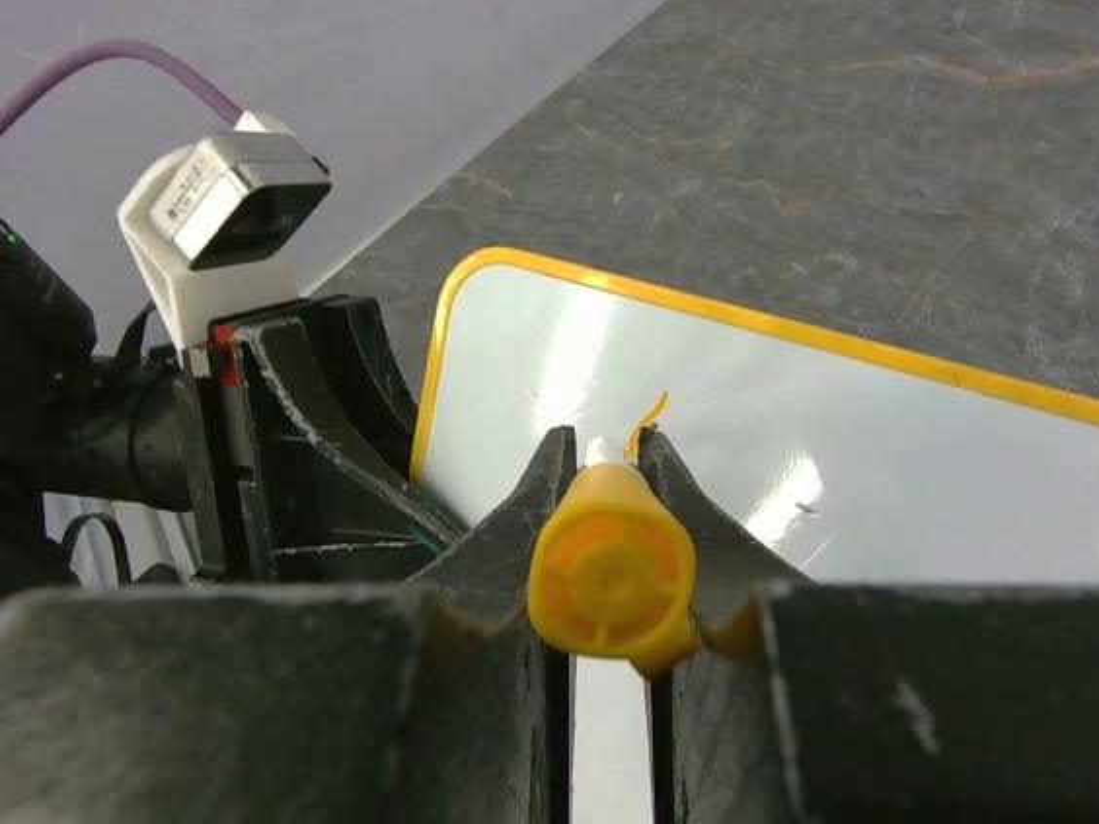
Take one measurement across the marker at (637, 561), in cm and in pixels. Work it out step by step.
Physical size: about 1.6 cm
Endpoints: (541, 532), (693, 579)
Size in the image = sqrt((693 - 541)^2 + (579 - 532)^2) = 159 px
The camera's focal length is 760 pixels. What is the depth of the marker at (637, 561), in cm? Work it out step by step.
Distance from the camera = focal length * physical size / size in the image = 760 * 1.6 / 159 = 7.6 cm
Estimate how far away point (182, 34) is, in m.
0.522
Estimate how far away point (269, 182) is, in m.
0.236
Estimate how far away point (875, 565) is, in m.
0.202
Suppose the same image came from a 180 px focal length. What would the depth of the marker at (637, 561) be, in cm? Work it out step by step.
Distance from the camera = focal length * physical size / size in the image = 180 * 1.6 / 159 = 1.8 cm
